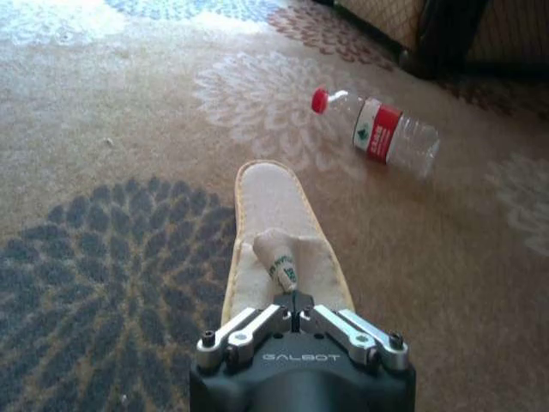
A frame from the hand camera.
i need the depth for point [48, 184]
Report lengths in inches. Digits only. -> 11.9
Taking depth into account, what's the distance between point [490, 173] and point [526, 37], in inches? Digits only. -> 24.0
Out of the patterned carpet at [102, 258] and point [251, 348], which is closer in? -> point [251, 348]
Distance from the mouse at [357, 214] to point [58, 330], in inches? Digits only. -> No mouse in this image
